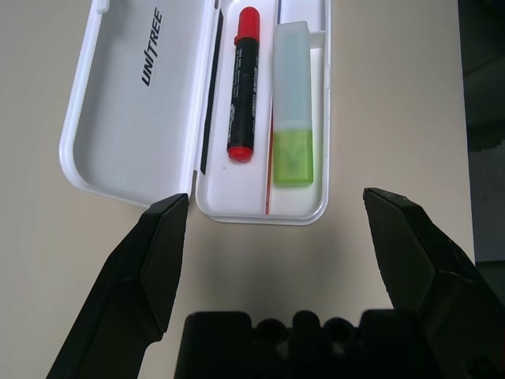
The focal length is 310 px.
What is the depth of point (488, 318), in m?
0.065
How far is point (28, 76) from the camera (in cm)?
27.3
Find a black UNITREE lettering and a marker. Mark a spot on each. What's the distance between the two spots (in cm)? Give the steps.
Black UNITREE lettering: pixel (150, 53), depth ≈ 18.8 cm
Marker: pixel (242, 112), depth ≈ 21.6 cm
Gap across the image ≈ 6.2 cm
Depth gap = 21.6 - 18.8 = 2.8 cm
Total distance = √(gap across the image² + depth gap²) = √(6.2² + 2.8²) = 6.8 cm
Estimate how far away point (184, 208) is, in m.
0.120
